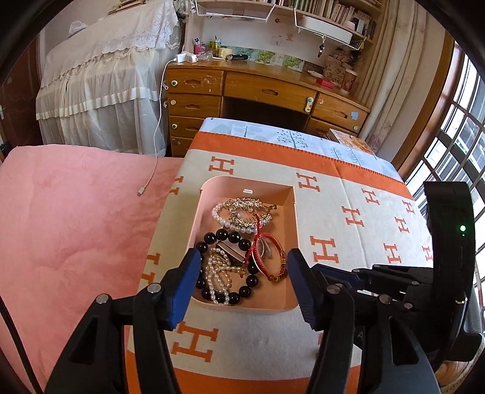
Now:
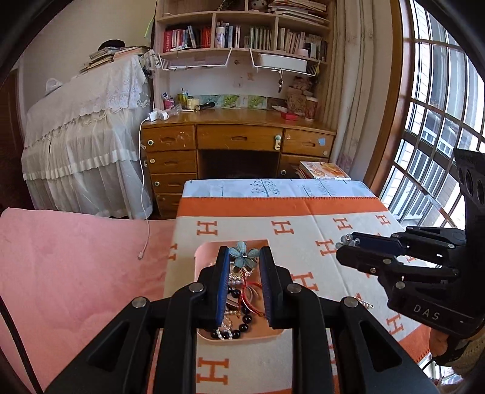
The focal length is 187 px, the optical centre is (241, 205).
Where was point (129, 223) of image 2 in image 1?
[136, 158]
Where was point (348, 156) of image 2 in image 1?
[378, 138]
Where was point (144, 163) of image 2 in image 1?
[164, 104]
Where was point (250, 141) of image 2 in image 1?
[280, 97]
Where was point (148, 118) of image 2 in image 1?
[176, 59]
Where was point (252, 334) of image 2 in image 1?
[254, 302]
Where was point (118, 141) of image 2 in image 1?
[140, 79]
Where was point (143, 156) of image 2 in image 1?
[164, 97]
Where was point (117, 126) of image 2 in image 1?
[140, 65]
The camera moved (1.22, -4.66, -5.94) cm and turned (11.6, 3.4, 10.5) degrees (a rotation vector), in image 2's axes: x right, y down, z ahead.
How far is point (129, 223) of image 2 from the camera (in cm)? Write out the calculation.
In image 1: (136, 158)
Lens distortion: too large to triangulate
Depth ≈ 58.2 cm
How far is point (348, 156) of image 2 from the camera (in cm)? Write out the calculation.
In image 1: (378, 138)
Lens distortion: too large to triangulate
Depth ≈ 103.2 cm
